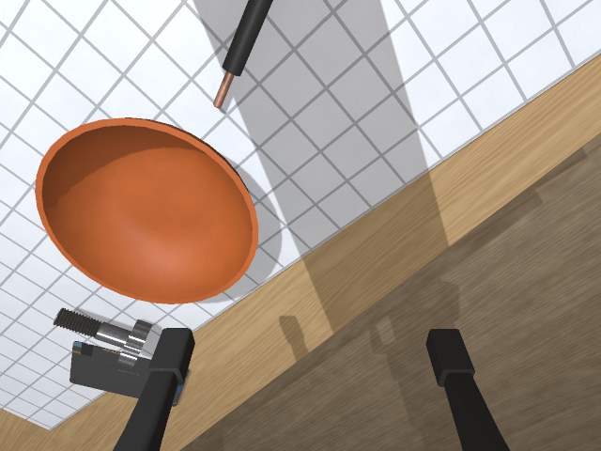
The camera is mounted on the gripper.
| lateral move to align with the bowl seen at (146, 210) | 89 millimeters to the left |
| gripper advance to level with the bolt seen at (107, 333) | 76 millimeters |
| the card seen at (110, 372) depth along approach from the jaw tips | 91 millimeters |
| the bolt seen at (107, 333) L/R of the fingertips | Left |
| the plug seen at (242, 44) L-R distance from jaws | 29 millimeters to the left |
